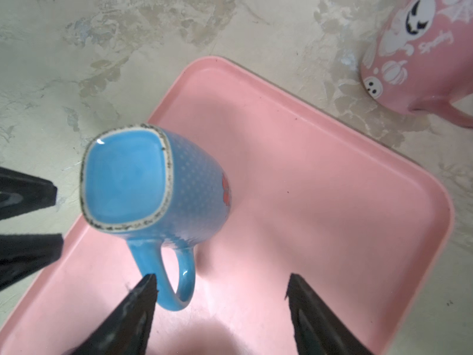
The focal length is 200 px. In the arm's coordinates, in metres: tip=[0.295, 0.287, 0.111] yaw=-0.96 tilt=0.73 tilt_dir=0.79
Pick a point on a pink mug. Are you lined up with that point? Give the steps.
Pink mug: pixel (437, 53)
Going straight down, the gripper lands at: (236, 260)
Offset right in the image ~ 0.135 m
Offset up in the image ~ 0.124 m
Image right, in the arm's axes = (cos(yaw), sin(yaw)) = (cos(-0.96), sin(-0.96)) = (0.574, -0.819)
Image up, in the arm's axes = (-sin(yaw), cos(yaw)) = (0.819, 0.574)
Move = offset right * image right + offset up * image up = 0.135 * (0.574, -0.819) + 0.124 * (0.819, 0.574) = (0.179, -0.039) m
Goal = tip + move = (0.295, 0.287) + (0.179, -0.039) = (0.474, 0.248) m
Length of the move = sqrt(0.179**2 + (-0.039)**2) = 0.183 m
Lined up (within 0.02 m)? 0.183 >= 0.02, so no
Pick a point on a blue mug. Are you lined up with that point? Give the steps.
Blue mug: pixel (155, 196)
Going straight down, the gripper lands at: (236, 260)
Offset right in the image ~ -0.028 m
Offset up in the image ~ 0.039 m
Image right, in the arm's axes = (cos(yaw), sin(yaw)) = (cos(-0.96), sin(-0.96)) = (0.574, -0.819)
Image up, in the arm's axes = (-sin(yaw), cos(yaw)) = (0.819, 0.574)
Move = offset right * image right + offset up * image up = -0.028 * (0.574, -0.819) + 0.039 * (0.819, 0.574) = (0.016, 0.045) m
Goal = tip + move = (0.295, 0.287) + (0.016, 0.045) = (0.311, 0.332) m
Length of the move = sqrt(0.016**2 + 0.045**2) = 0.048 m
Lined up (within 0.02 m)? 0.048 >= 0.02, so no
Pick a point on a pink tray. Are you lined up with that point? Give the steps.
Pink tray: pixel (341, 215)
Going straight down, the gripper lands at: (236, 260)
Offset right in the image ~ 0.093 m
Offset up in the image ~ 0.035 m
Image right, in the arm's axes = (cos(yaw), sin(yaw)) = (cos(-0.96), sin(-0.96)) = (0.574, -0.819)
Image up, in the arm's axes = (-sin(yaw), cos(yaw)) = (0.819, 0.574)
Move = offset right * image right + offset up * image up = 0.093 * (0.574, -0.819) + 0.035 * (0.819, 0.574) = (0.082, -0.056) m
Goal = tip + move = (0.295, 0.287) + (0.082, -0.056) = (0.377, 0.231) m
Length of the move = sqrt(0.082**2 + (-0.056)**2) = 0.099 m
Lined up (within 0.02 m)? 0.099 >= 0.02, so no
